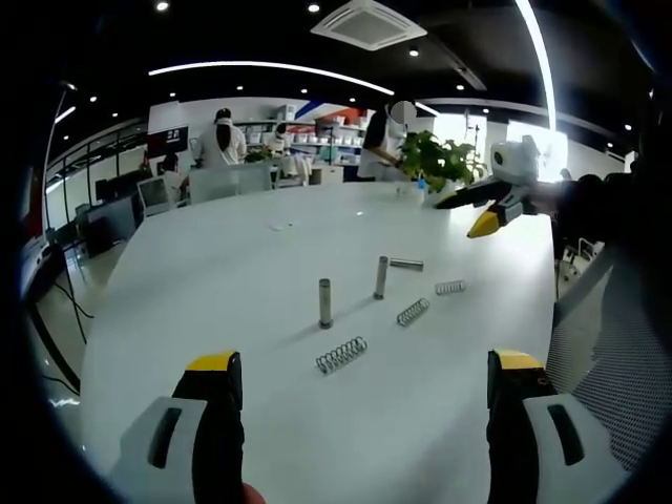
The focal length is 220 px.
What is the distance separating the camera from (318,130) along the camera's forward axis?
3292 millimetres

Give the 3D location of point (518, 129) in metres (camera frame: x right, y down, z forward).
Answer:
(3.256, -2.550, 2.903)

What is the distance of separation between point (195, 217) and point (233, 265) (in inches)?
17.74

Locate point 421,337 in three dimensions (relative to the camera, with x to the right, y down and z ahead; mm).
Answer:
(80, 92, 240)

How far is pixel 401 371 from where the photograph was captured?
0.196 meters

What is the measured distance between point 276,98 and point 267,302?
15.548ft

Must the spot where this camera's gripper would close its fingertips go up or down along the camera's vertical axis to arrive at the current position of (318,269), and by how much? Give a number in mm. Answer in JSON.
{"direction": "up", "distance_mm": 41}

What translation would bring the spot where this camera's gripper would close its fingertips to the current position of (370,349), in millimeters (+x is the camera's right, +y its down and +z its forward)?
(15, 38, 107)

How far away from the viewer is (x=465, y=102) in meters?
3.338

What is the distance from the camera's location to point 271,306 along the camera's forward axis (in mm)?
273

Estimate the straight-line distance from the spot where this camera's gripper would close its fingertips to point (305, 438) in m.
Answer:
0.090

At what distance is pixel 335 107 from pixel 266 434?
5.294 meters

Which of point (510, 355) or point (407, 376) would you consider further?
point (407, 376)

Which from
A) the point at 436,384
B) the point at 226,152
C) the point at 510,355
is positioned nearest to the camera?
the point at 510,355

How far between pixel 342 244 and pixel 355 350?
28.7 centimetres

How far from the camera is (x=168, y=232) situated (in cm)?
49.0

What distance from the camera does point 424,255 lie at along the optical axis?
0.447m

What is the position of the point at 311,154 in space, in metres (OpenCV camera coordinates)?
(-0.798, -1.987, 3.857)

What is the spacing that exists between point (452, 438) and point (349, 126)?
198.58 inches

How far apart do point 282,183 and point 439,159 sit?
7.230 feet

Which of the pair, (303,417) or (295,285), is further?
(295,285)

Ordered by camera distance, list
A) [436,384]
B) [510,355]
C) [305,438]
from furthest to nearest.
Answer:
[436,384] > [305,438] > [510,355]

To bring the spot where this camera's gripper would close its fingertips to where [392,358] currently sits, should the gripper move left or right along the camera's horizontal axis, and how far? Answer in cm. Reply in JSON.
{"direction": "right", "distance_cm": 3.7}

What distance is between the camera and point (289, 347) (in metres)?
0.215

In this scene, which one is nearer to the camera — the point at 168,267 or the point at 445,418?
the point at 445,418

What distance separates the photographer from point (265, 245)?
449mm

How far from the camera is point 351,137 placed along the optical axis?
4282 mm
